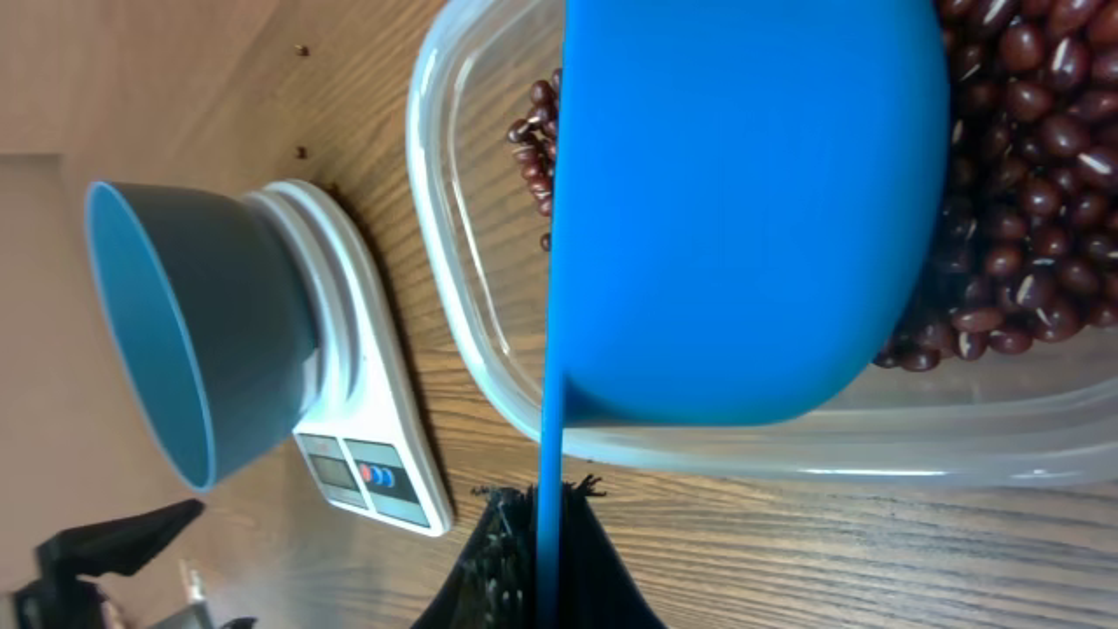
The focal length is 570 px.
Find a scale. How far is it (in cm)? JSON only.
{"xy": [358, 430], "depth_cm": 33.6}
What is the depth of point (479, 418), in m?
0.288
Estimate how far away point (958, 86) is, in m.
0.100
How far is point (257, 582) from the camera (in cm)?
68.2
